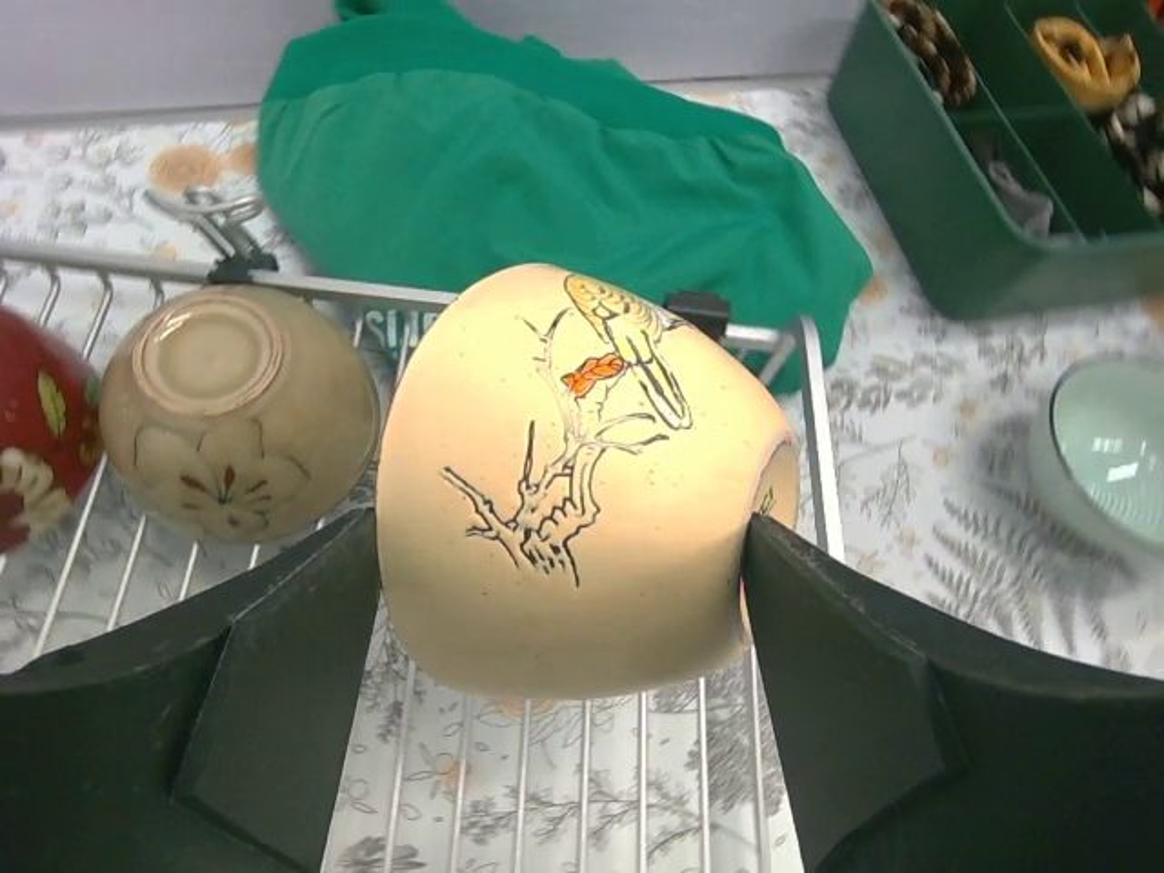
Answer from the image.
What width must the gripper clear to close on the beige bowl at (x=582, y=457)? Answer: The width across the beige bowl at (x=582, y=457) works out to 7.2 centimeters.
